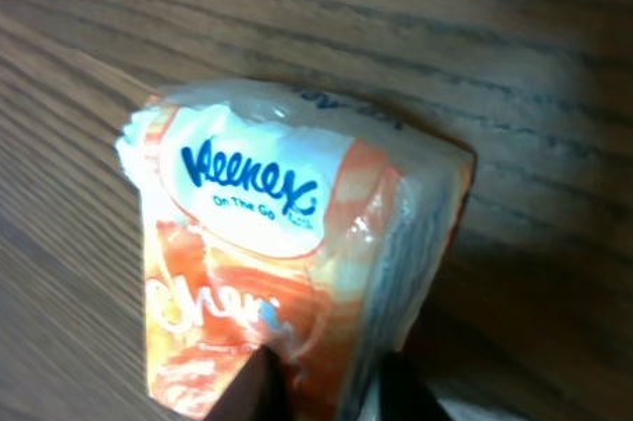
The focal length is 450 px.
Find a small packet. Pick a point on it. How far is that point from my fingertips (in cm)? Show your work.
Where the fingertips would meet: at (341, 373), depth ≈ 9.5 cm
Small packet: at (301, 195), depth ≈ 7.3 cm
Forward = object depth - fingertip depth = 7.3 - 9.5 = -2.2 cm
Right of the fingertips ≈ -0.6 cm
Down from the fingertips ≈ -3.7 cm
Distance = sqrt(forward^2 + right^2 + down^2) = sqrt((-2.2)^2 + (-0.6)^2 + (-3.7)^2) = 4.3 cm
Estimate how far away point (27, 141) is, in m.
0.14
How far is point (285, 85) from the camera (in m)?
0.09
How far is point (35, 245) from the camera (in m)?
0.16
